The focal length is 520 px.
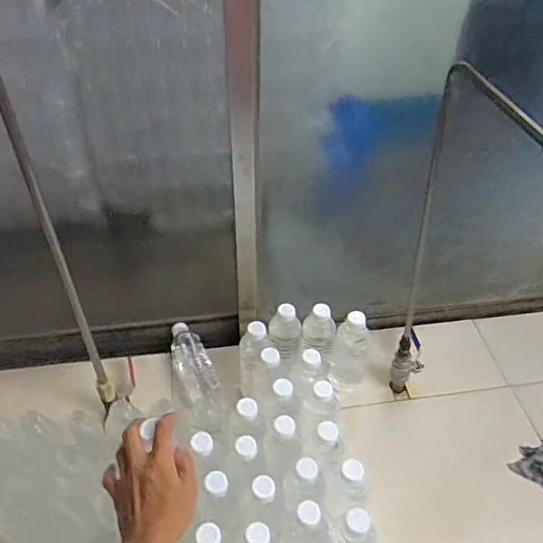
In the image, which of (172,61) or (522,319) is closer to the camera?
(522,319)

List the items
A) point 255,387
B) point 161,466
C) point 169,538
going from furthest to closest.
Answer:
point 255,387, point 161,466, point 169,538

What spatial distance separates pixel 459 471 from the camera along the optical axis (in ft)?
2.78

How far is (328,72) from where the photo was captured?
216.8 cm

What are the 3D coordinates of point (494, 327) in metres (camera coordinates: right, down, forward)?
(0.442, 0.110, 1.048)

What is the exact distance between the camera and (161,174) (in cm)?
225.9

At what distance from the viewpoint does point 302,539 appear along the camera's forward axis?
2.074 ft

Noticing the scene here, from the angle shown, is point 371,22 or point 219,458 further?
point 371,22

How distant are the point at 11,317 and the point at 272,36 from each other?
157.8cm

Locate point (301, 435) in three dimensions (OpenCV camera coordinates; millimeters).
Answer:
(41, 229, 734)

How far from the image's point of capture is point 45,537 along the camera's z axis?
1.974 feet

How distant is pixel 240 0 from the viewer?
599 mm

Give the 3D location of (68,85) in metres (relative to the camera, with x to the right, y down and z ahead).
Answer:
(-0.799, -0.733, 2.034)

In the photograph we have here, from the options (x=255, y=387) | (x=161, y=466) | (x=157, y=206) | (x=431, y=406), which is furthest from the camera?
(x=157, y=206)

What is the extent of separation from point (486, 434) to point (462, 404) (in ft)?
0.18

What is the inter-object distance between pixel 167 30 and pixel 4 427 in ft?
5.74

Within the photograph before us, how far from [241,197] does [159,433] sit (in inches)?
13.78

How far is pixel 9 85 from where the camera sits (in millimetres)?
1997

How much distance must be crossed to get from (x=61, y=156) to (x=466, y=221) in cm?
174.9

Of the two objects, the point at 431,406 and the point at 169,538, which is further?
the point at 431,406

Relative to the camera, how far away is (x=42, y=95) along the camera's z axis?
6.666ft

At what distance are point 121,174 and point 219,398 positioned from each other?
1.60 metres

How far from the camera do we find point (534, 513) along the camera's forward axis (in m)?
0.79
